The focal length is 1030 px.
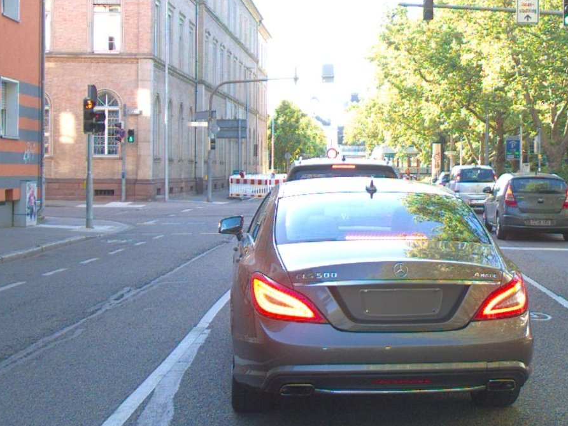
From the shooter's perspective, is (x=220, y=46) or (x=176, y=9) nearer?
(x=176, y=9)

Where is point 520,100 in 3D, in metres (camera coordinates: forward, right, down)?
(50.79, 11.88, -5.40)

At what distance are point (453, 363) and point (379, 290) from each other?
0.57 m

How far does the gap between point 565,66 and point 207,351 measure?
46.5 metres

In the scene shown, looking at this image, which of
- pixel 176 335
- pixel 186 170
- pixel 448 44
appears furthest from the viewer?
pixel 448 44

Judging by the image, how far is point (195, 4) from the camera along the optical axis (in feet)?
184

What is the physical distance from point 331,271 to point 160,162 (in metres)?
41.8

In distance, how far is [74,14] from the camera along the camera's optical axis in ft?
147

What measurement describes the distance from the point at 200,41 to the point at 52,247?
37.3m

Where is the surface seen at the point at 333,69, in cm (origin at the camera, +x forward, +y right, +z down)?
(4773, 232, -639)

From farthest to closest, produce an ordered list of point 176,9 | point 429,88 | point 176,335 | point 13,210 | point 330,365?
point 429,88, point 176,9, point 13,210, point 176,335, point 330,365

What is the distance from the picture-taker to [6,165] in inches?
989

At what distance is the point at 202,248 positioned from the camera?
67.8ft

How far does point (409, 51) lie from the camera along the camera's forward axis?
232ft

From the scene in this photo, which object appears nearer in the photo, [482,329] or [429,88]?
[482,329]

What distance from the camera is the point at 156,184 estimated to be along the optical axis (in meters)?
45.5

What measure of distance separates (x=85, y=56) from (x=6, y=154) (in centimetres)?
2030

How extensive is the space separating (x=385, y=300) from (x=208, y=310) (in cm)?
592

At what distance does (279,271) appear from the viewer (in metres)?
5.86

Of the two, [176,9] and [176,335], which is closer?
[176,335]

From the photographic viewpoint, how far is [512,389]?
577 cm

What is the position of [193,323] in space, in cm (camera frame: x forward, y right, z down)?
(1054, -90, 105)

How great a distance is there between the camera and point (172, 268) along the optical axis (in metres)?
16.4
